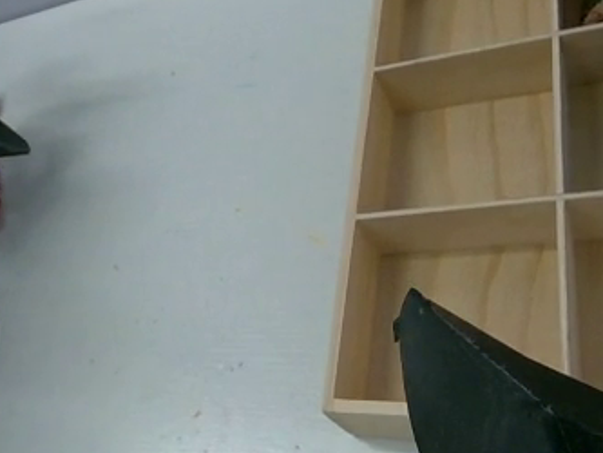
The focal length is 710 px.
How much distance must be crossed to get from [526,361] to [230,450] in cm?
34.0

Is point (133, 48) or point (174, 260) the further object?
point (133, 48)

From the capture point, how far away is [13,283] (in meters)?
0.58

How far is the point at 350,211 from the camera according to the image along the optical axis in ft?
1.36

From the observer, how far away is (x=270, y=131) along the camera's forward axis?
0.54 meters

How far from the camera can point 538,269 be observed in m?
0.40

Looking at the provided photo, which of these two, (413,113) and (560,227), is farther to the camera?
(413,113)

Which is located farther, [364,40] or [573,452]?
[364,40]

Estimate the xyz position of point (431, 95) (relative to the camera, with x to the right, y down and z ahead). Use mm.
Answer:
(83, -85, 472)

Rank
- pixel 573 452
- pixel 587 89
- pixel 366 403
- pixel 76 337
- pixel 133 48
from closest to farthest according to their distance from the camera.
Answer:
pixel 573 452, pixel 366 403, pixel 587 89, pixel 76 337, pixel 133 48

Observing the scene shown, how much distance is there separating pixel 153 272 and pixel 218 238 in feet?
0.18

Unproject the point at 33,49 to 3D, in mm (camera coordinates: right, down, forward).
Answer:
(-293, -193, 747)

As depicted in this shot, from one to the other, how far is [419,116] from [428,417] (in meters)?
0.37

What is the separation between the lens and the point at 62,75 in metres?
0.70

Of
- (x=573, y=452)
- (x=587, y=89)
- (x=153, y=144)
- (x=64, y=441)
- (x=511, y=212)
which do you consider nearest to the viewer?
(x=573, y=452)

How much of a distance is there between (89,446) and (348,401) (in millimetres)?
204

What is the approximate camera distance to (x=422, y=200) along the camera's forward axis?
1.486 feet

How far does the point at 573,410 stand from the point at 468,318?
320 millimetres

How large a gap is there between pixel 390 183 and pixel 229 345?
5.75 inches

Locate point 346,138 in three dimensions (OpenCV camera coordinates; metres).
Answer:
(0.030, -0.062, 0.505)

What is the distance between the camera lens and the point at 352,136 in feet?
1.66

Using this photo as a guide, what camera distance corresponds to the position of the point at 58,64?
2.337 ft

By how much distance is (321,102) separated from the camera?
1.746 ft
